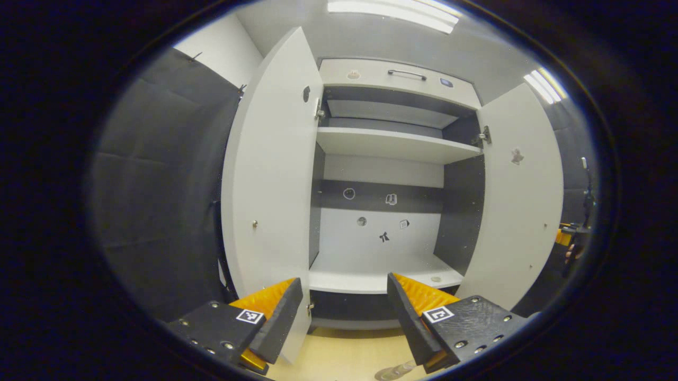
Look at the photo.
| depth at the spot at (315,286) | 41 cm |
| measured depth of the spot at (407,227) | 65 cm |
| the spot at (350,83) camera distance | 38 cm |
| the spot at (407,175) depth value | 64 cm |
